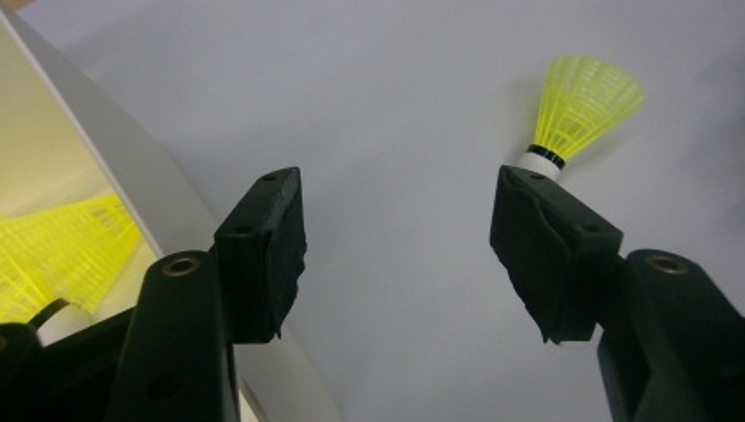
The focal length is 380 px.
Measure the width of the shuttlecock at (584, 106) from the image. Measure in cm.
5.1 cm.
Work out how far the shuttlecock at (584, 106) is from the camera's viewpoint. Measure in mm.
236 mm.
